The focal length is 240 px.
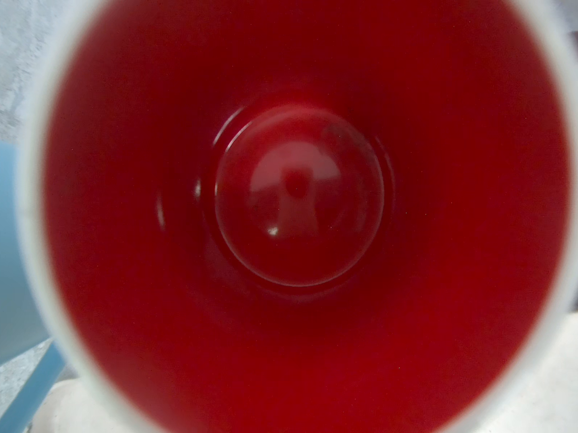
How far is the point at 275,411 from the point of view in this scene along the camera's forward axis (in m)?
0.063

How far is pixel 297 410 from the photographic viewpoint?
0.064 m

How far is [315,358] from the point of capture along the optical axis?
82mm

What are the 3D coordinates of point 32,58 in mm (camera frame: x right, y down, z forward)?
(-160, -92, 159)

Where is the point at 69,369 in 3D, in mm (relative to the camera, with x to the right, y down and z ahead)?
(-139, 91, 156)

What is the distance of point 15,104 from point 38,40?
0.132ft

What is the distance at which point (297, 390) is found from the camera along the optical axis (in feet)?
0.233

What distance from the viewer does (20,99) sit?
6.29 inches

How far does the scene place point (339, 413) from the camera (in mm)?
60

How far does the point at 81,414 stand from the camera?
6.05 inches

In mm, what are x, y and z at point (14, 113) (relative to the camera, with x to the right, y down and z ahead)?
(-173, -61, 160)

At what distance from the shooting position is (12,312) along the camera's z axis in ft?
0.249

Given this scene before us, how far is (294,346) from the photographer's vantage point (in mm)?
88
